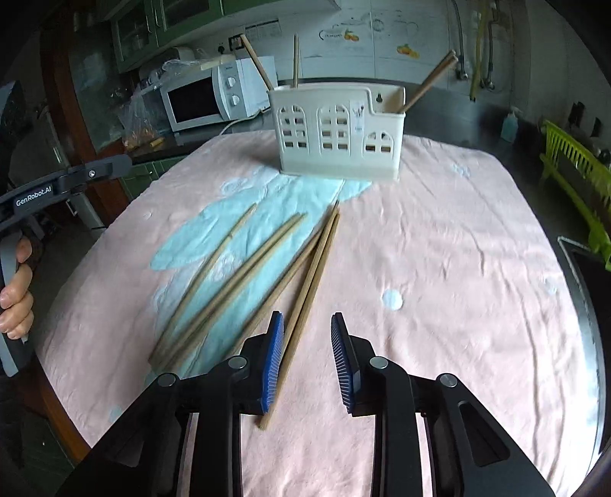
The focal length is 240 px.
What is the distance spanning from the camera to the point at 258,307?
210 millimetres

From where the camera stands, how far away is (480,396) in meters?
0.125

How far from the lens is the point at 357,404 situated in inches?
2.62

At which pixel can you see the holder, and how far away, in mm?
(336, 134), 294 mm

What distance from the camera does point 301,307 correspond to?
20.4 centimetres

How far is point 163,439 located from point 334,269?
204 millimetres

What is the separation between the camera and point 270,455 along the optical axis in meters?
0.123

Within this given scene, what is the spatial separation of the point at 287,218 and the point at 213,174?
0.226 metres

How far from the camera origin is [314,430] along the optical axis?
0.443 feet

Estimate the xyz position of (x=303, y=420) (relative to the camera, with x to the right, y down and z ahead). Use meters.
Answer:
(-0.001, 0.115, 0.141)

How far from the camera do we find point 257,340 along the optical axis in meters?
0.093

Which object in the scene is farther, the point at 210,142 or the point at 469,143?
the point at 469,143

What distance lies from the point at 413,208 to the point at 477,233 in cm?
9.4

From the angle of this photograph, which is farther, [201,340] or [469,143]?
[469,143]

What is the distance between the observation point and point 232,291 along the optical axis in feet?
0.724

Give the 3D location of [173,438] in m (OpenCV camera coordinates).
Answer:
(-0.039, 0.053, 0.046)

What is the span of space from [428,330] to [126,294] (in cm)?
33.5

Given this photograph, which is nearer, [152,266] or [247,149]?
[152,266]
